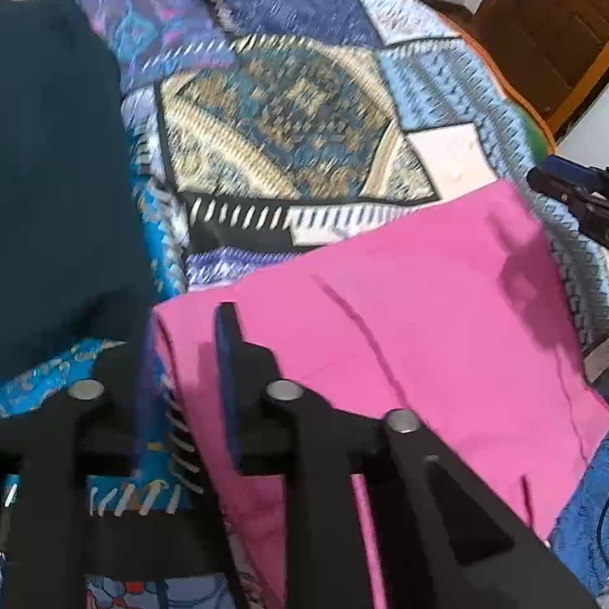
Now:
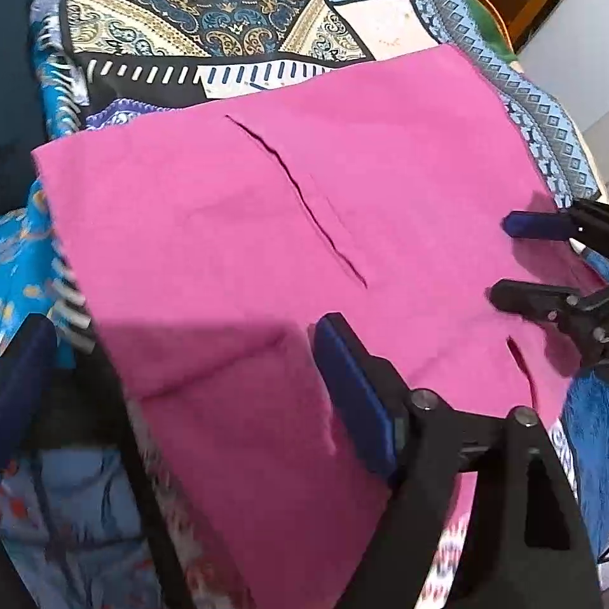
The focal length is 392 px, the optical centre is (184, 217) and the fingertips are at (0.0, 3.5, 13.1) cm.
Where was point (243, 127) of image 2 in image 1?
[331, 290]
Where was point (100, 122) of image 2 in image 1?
[200, 266]
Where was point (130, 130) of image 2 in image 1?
[236, 292]
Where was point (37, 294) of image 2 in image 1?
[159, 449]
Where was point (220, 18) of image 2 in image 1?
[310, 154]
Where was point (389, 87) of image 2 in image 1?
[453, 230]
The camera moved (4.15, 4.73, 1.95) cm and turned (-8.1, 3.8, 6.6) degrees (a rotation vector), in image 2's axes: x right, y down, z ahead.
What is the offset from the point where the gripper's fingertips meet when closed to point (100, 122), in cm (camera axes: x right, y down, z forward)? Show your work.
In image 1: (200, 266)
Lens distortion: small
Corrected for the turn = (200, 266) rotated by (8.1, -3.8, -6.6) degrees = (176, 210)
Disparity in y = 210 - 122 = 88 px
Pixels from centre = 210 - 217 = -7 px
Depth = (focal length * move down - pixels from centre * move ahead) / disparity = (392 * 4.73 - (-7) * 1.95) / 88 = (1854.16 - (-13.65)) / 88 = 1867.81 / 88 = 21.2 cm
Right of the camera ~ -4.7 cm
Down from the camera ~ -5.3 cm
Offset = (right, down, depth) - fingertips = (-4.7, -5.3, 21.2) - (0.0, 3.5, 13.1) = (-4.7, -8.8, 8.1) cm
Between the fingers? no
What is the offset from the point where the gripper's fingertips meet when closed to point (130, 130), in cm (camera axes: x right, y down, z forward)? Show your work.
In image 1: (236, 292)
Lens distortion: small
Corrected for the turn = (236, 292) rotated by (8.1, -3.8, -6.6) degrees = (214, 231)
Disparity in y = 231 - 130 = 101 px
Pixels from centre = 231 - 217 = 14 px
Depth = (focal length * move down - pixels from centre * move ahead) / disparity = (392 * 4.73 - 14 * 1.95) / 101 = (1854.16 - 27.3) / 101 = 1826.86 / 101 = 18.1 cm
Right of the camera ~ -2.6 cm
Down from the camera ~ -4.1 cm
Offset = (right, down, depth) - fingertips = (-2.6, -4.1, 18.1) - (0.0, 3.5, 13.1) = (-2.6, -7.6, 5.0) cm
Between the fingers? no
